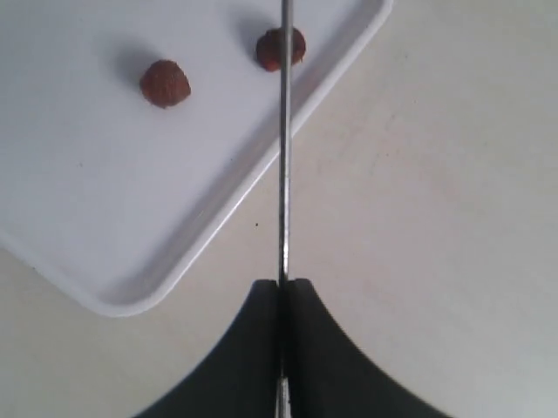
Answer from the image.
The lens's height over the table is twenty-five centimetres.
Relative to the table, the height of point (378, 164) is zero centimetres.
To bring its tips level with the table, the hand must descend thirteen centimetres.
